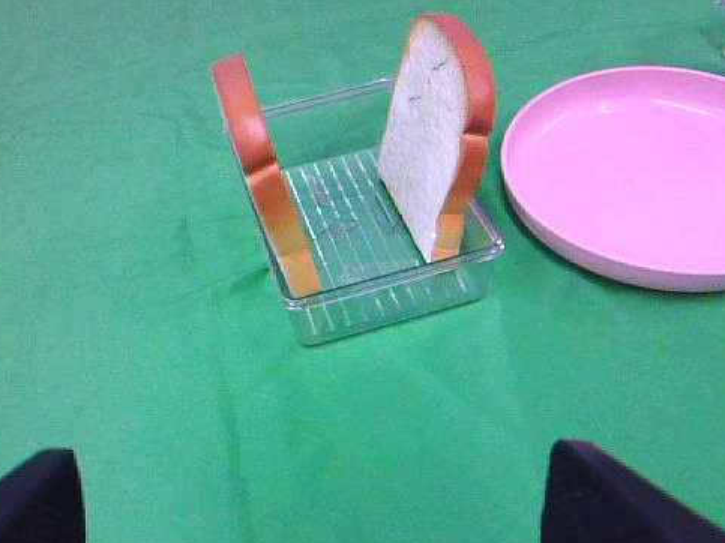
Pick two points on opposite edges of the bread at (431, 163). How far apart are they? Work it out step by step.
Real size ≈ 14.0 cm
Opposite edges: (414, 241), (463, 22)
Size in the image = √((463 − 414)² + (241 − 22)²) = 224 px
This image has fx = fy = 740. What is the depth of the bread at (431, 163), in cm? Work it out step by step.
Depth = focal length × real size ÷ size in the image = 740 × 14.0 ÷ 224 = 46.2 cm
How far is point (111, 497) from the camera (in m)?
0.40
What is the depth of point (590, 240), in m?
0.48
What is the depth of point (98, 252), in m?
0.53
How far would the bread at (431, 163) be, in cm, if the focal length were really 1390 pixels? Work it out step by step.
Depth = focal length × real size ÷ size in the image = 1390 × 14.0 ÷ 224 = 86.9 cm
